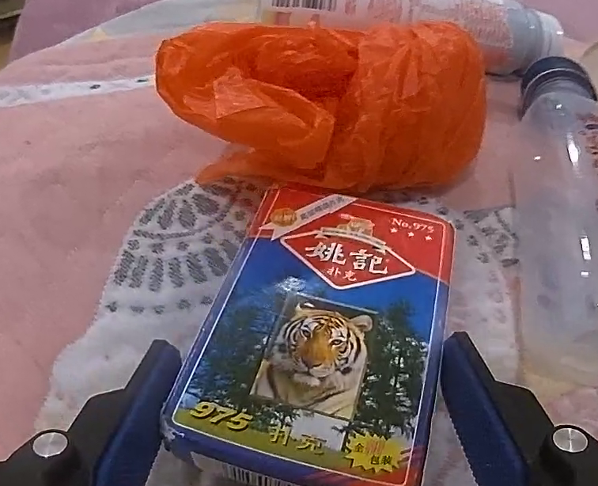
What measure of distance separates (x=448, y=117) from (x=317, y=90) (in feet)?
0.156

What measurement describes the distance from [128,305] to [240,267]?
0.039 metres

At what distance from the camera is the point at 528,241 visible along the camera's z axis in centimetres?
17.0

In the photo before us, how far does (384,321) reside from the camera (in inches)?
4.76

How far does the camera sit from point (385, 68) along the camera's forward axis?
5.59 inches

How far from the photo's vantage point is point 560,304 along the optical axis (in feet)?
0.446

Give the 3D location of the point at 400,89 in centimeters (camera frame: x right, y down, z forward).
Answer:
(3.1, -4.7, 14.2)

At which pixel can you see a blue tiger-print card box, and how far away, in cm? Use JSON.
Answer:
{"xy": [321, 341], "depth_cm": 11.6}

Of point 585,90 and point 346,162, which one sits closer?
point 346,162

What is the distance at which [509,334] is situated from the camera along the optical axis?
153mm

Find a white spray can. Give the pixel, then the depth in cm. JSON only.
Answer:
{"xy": [392, 5], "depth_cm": 20.6}

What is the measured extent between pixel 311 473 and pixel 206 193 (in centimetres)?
10.7

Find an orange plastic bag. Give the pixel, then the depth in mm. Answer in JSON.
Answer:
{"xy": [337, 104], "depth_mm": 139}

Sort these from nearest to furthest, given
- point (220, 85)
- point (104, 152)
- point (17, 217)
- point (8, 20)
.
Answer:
point (220, 85) → point (17, 217) → point (104, 152) → point (8, 20)

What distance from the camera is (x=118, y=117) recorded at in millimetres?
190

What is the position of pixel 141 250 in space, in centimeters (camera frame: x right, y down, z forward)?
(-5.1, 0.3, 15.3)

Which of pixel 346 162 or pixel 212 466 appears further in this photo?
pixel 346 162

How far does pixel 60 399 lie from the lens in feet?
0.393

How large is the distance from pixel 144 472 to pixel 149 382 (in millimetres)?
19

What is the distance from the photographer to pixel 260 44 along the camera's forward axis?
133mm
